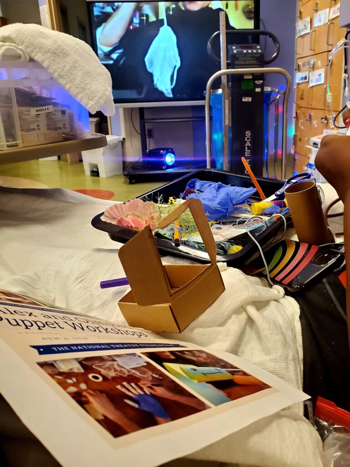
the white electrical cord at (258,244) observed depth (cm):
86.3
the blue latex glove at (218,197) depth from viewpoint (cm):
106.4
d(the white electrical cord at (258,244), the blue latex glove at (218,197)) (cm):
22.5
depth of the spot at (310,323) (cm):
74.1
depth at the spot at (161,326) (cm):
68.5
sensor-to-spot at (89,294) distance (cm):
81.2
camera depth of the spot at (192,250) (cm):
86.7
